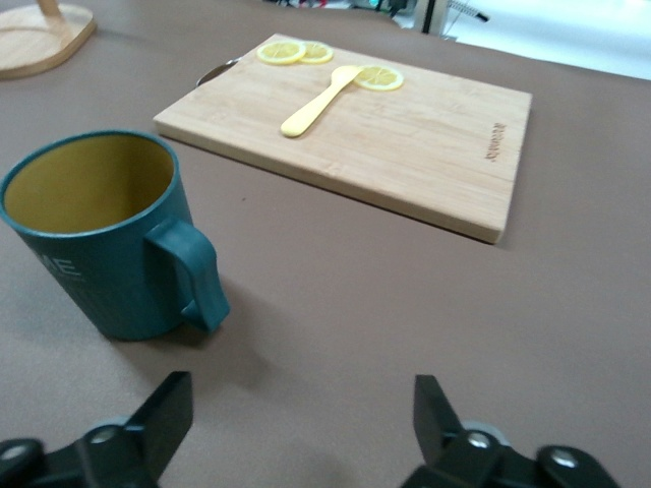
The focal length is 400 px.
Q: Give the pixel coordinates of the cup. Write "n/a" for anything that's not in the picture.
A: <102, 244>
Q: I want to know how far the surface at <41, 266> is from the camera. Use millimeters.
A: 273 mm
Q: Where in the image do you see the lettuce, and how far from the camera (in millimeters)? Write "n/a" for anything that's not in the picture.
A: n/a
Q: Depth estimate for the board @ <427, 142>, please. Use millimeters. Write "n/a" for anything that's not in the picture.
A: 365 mm
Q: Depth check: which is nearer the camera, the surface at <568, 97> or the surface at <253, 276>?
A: the surface at <253, 276>
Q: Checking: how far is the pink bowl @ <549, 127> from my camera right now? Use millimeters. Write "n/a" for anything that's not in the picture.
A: n/a
